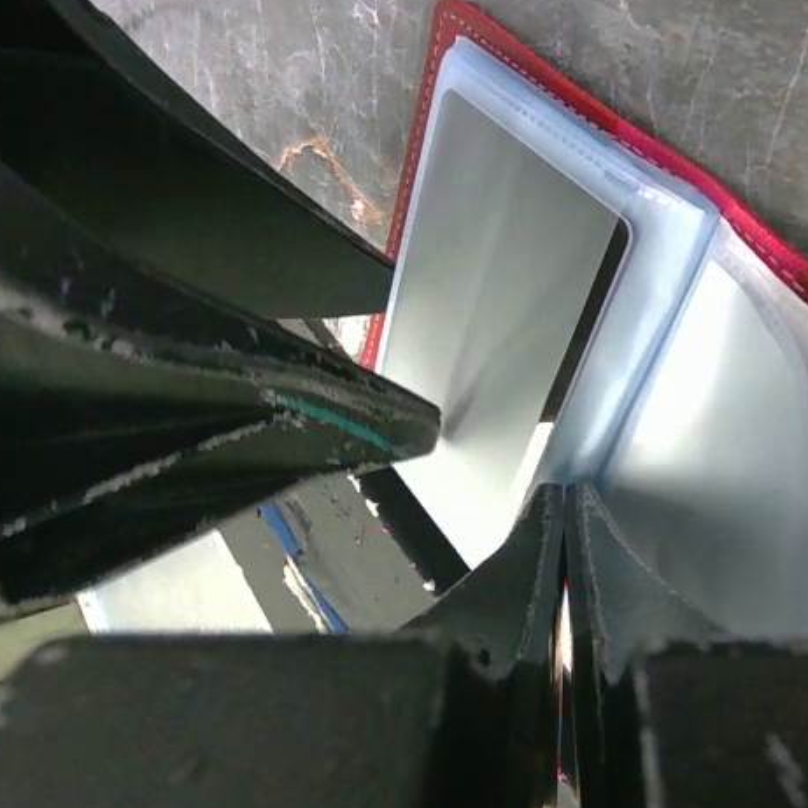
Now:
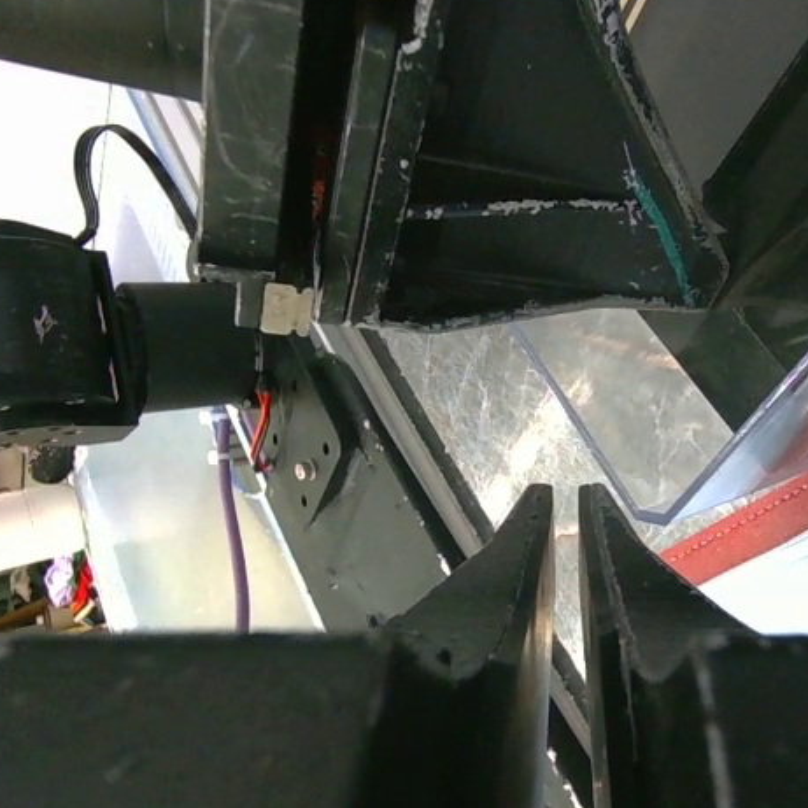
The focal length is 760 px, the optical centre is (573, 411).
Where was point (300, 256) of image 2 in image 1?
moved
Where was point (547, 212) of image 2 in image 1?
moved
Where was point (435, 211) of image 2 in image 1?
moved
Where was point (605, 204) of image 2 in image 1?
moved
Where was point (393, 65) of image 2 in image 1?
moved
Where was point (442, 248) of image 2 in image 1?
moved
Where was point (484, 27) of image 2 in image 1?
moved
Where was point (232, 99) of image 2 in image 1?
moved
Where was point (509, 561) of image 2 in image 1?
on the gripper
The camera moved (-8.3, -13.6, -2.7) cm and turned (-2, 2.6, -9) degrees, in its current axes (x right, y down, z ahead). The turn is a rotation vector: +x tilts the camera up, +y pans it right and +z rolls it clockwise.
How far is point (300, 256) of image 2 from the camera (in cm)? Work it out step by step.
Same point in image 1: it moved, so can't triangulate
Depth ≈ 11.3 cm
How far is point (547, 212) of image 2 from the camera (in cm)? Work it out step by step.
Same point in image 1: it moved, so can't triangulate
Depth ≈ 13.5 cm
